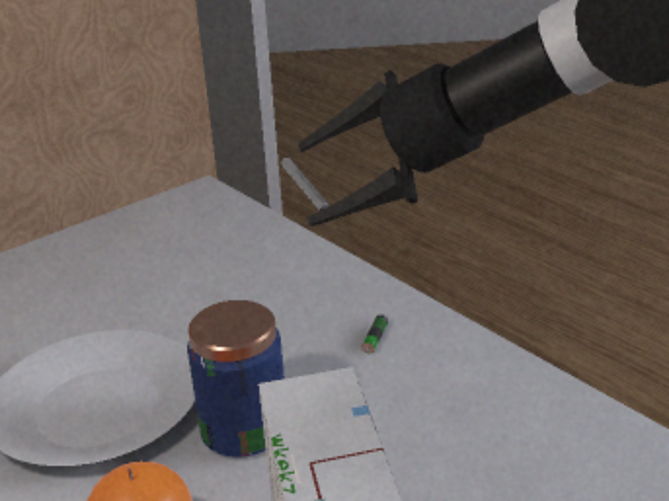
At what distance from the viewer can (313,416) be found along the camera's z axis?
550 millimetres

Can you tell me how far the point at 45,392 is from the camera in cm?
89.7

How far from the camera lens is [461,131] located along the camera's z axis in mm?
630

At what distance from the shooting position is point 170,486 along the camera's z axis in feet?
2.289

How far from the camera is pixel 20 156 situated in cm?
110.5

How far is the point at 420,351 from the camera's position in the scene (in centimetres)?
92.7

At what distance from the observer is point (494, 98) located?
611 millimetres

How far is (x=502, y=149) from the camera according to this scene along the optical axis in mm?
2906

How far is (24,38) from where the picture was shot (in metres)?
1.055
